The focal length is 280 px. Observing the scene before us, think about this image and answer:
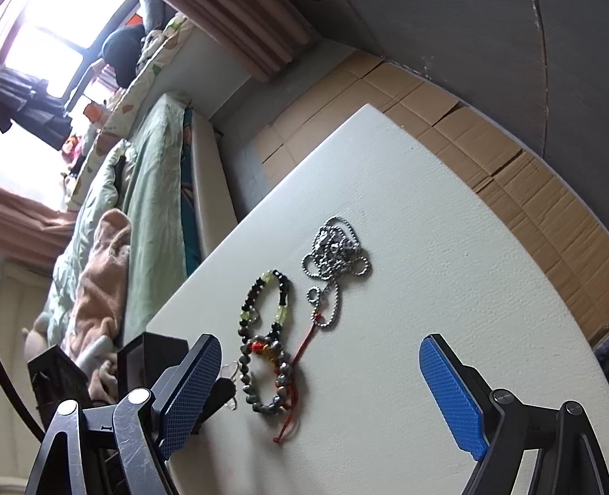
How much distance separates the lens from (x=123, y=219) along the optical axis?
2.062 ft

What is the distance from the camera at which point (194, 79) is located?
1.328 metres

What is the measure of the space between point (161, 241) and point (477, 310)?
0.599 m

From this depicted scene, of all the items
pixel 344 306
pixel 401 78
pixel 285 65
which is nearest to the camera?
pixel 344 306

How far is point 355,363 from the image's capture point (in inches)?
6.96

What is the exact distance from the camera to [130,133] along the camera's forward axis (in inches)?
53.76

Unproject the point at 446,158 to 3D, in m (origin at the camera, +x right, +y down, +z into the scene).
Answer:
(0.365, -0.237, 0.647)

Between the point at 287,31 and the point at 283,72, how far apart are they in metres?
0.258

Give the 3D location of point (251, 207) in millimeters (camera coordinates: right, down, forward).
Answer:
(-206, -156, 1084)

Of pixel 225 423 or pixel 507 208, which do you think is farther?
pixel 507 208

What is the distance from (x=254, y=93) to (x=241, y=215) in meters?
0.888

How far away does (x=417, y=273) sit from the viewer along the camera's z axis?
0.560 ft

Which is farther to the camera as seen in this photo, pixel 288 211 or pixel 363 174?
pixel 288 211

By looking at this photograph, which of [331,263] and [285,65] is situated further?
[285,65]

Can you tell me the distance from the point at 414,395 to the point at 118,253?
63.5 cm

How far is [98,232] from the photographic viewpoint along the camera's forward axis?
0.616 m

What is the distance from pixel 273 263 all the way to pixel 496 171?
1.975 ft

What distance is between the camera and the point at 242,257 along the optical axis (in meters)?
0.289

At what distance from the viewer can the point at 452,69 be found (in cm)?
57.9

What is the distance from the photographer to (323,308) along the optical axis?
0.209 metres

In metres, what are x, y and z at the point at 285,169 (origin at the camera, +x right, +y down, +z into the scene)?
(-0.071, -0.293, 1.043)

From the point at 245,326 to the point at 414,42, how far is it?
0.862 meters

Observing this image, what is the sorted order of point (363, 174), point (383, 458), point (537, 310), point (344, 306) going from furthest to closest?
1. point (363, 174)
2. point (344, 306)
3. point (383, 458)
4. point (537, 310)
